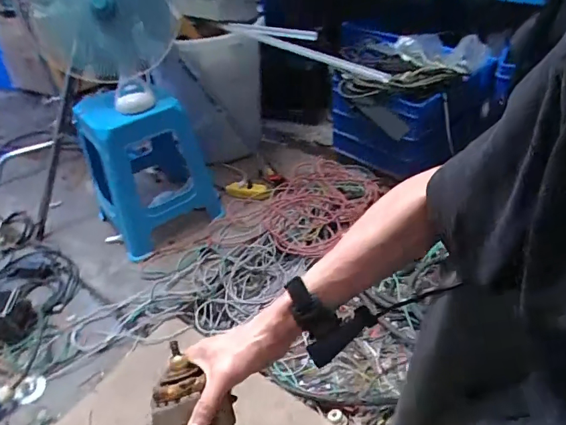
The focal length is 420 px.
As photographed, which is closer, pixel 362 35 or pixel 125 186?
pixel 125 186

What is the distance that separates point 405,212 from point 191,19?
1483 mm

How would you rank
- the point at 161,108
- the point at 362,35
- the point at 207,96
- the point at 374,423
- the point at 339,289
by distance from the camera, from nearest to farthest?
the point at 339,289 → the point at 374,423 → the point at 161,108 → the point at 207,96 → the point at 362,35

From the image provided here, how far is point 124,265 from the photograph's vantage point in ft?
4.792

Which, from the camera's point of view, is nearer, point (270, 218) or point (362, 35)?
point (270, 218)

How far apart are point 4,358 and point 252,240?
2.687 ft

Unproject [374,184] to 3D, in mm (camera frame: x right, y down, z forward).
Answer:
(373, -116, 1734)

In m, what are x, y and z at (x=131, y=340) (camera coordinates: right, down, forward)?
(-0.436, 0.370, 1.222)

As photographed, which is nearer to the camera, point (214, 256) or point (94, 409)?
point (94, 409)

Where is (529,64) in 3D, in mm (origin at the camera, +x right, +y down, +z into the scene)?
(1064, -638, 1829)

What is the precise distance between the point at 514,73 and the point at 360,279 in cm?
173.0

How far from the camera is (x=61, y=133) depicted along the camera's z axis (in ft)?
5.485

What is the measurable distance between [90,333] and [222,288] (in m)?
0.409

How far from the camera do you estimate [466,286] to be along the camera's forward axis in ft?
1.473

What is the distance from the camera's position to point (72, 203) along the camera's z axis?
1.828 metres

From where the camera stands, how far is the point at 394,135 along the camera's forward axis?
178.4cm

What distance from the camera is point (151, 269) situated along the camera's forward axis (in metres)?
1.442

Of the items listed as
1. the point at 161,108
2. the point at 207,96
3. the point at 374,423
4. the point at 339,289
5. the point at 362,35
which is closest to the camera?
the point at 339,289

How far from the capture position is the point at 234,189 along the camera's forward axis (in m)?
1.708

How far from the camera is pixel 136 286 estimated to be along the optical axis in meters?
1.418

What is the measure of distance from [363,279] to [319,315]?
0.213 feet

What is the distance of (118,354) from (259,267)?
1.662 feet

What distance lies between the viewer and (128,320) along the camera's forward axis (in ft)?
4.176
